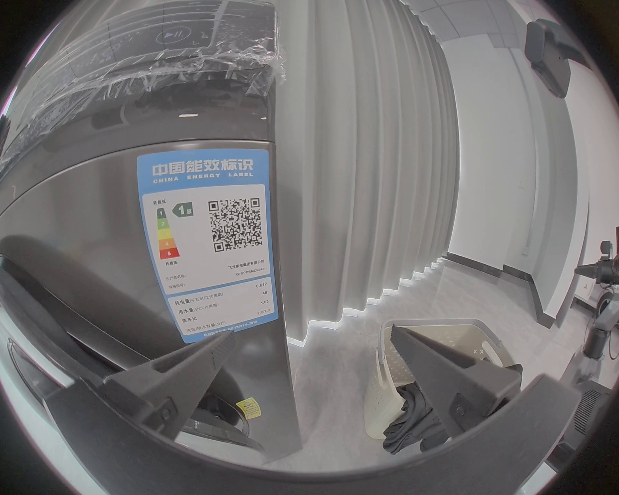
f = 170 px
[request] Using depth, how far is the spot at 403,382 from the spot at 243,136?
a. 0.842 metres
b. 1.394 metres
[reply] a
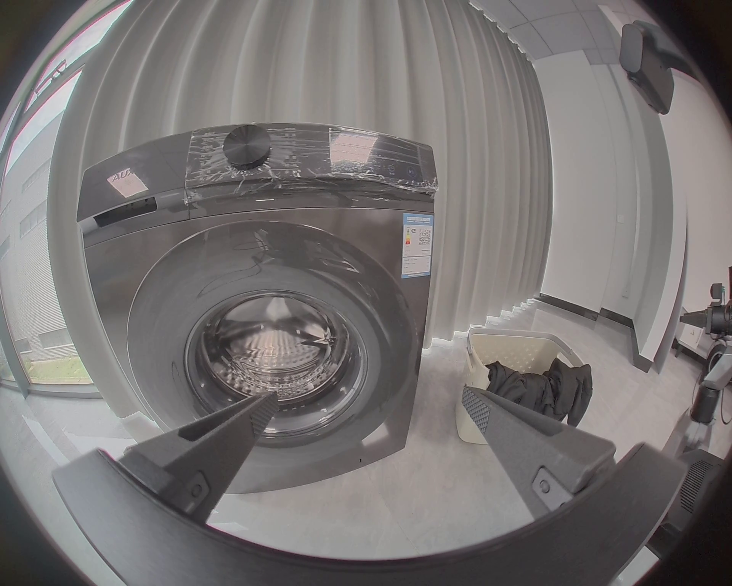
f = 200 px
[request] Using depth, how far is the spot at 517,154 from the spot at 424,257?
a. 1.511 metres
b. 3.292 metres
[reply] a
